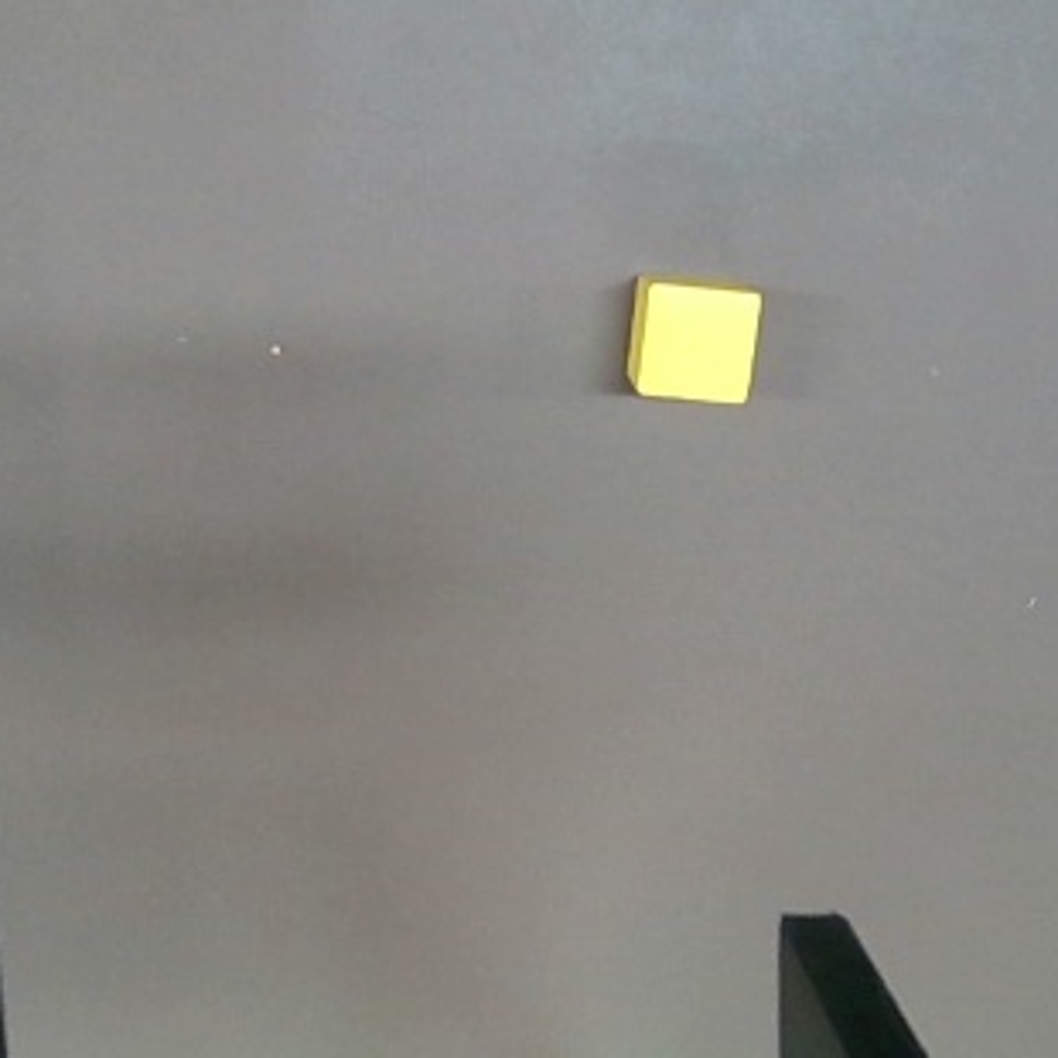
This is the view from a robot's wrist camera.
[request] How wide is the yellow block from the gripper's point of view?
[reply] 5.4 centimeters.
